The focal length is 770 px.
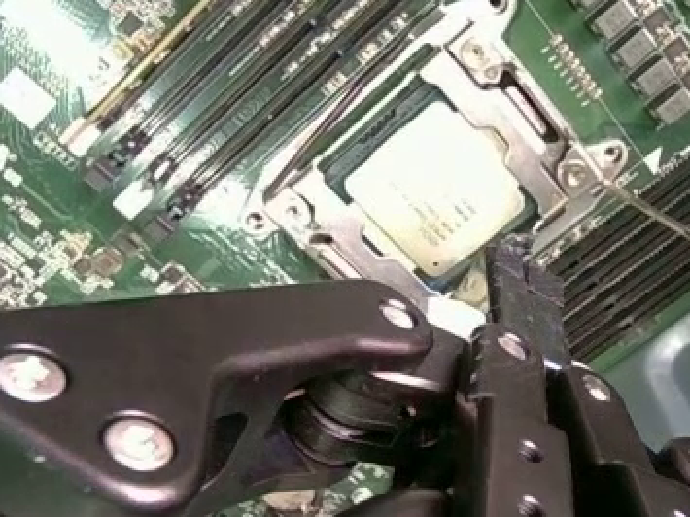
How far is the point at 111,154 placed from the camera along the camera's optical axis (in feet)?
0.727

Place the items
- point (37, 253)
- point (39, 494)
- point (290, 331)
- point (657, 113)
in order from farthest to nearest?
point (37, 253)
point (657, 113)
point (290, 331)
point (39, 494)

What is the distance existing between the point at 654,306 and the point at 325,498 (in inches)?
5.48

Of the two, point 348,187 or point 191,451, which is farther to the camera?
point 348,187

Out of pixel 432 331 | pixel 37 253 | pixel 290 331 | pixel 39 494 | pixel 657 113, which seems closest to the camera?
pixel 39 494

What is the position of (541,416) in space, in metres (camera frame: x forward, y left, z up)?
(0.106, -0.028, -0.023)

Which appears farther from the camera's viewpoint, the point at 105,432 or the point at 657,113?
the point at 657,113

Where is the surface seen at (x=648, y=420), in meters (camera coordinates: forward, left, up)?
(0.227, -0.094, -0.050)

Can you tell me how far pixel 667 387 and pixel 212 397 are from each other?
0.194 m

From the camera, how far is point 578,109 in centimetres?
22.2

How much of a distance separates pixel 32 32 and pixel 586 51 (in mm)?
150

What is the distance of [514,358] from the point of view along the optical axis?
0.401 ft

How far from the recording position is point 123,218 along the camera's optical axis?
0.244 metres

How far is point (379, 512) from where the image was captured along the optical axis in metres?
0.083

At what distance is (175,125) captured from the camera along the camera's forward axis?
227mm

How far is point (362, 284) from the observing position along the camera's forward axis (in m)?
0.122

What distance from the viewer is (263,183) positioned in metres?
0.235

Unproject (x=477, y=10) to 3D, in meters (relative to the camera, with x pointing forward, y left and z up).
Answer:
(0.211, -0.036, 0.067)

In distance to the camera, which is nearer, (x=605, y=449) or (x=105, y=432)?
(x=105, y=432)

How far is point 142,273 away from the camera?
9.88 inches

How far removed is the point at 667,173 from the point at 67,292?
190mm

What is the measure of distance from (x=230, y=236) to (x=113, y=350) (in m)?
0.163
